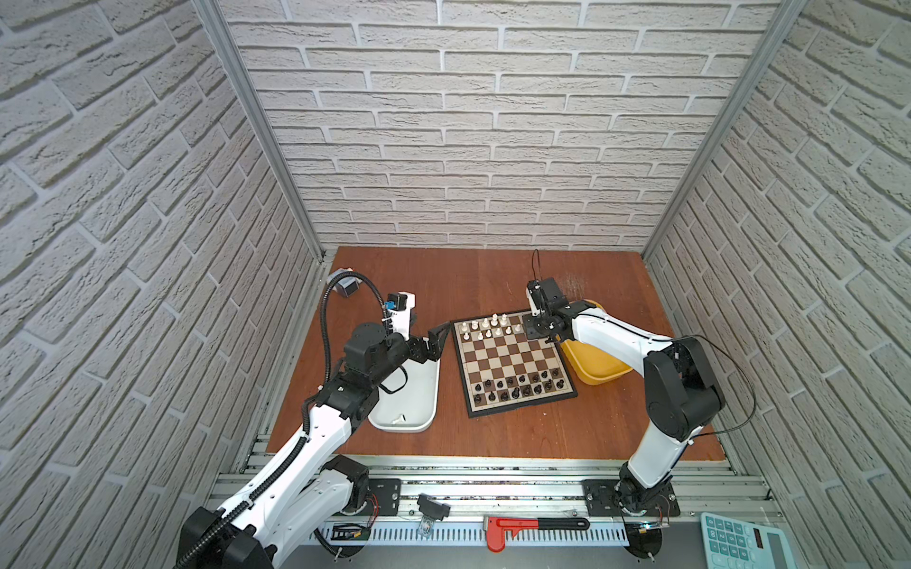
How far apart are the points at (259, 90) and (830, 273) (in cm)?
130.0
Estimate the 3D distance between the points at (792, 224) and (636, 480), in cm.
61.6
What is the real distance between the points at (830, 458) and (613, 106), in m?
0.881
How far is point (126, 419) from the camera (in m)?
0.554
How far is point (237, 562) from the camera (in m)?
0.375
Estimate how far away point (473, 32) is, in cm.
76.3
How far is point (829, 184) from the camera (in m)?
0.642
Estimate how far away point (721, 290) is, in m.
0.917
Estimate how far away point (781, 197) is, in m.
0.745
